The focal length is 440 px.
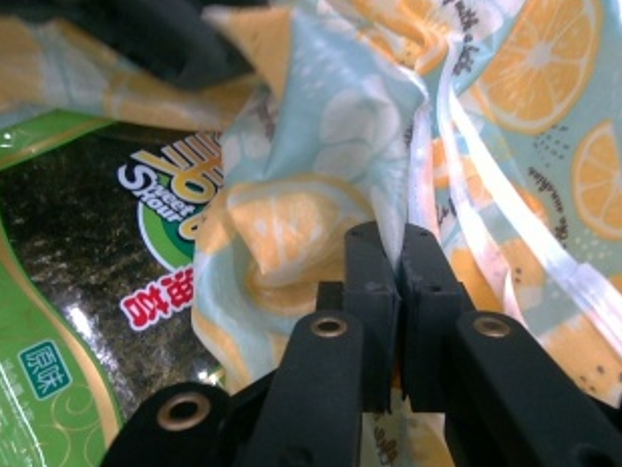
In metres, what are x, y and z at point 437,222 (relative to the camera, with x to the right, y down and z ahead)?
(0.035, -0.003, 0.119)

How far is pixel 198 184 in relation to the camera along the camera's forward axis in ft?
0.44

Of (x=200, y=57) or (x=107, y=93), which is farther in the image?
(x=107, y=93)

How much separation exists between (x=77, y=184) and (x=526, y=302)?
0.411ft

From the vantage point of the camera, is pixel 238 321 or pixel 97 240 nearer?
pixel 238 321

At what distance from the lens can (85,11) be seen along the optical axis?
0.334 ft

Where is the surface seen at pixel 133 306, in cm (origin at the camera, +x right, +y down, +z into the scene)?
(-4.6, 1.9, 11.8)

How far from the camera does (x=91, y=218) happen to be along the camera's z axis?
126mm

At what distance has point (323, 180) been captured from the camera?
0.307 feet

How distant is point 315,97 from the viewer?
8.5 centimetres

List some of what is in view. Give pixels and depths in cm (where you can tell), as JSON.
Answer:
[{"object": "cloth", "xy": [564, 141]}, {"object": "packet", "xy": [61, 240], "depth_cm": 12.2}]

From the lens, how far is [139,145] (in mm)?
135

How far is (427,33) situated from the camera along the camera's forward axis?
5.37 inches

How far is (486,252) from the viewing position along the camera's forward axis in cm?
11.6

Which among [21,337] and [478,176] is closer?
[21,337]

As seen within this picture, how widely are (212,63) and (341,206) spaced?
39 millimetres

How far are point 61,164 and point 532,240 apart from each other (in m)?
0.13
